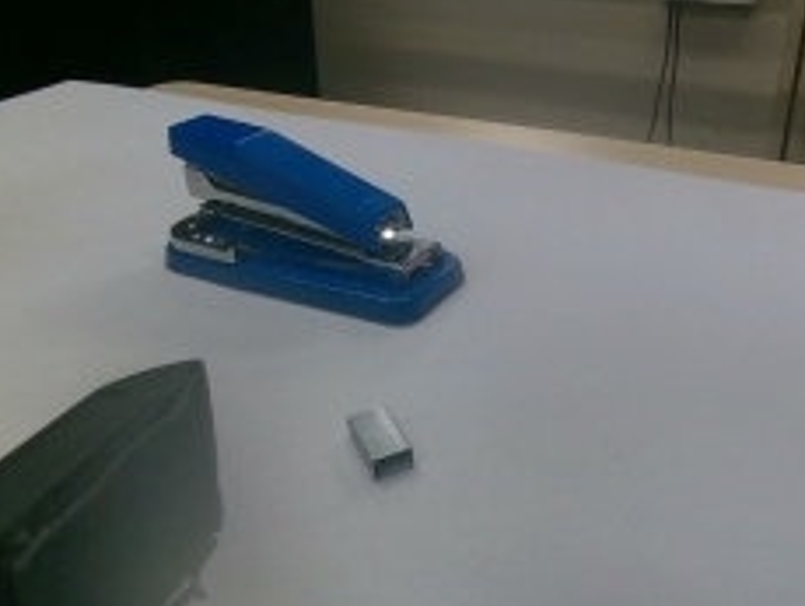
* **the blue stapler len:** 12.3 cm
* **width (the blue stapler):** 5.9 cm
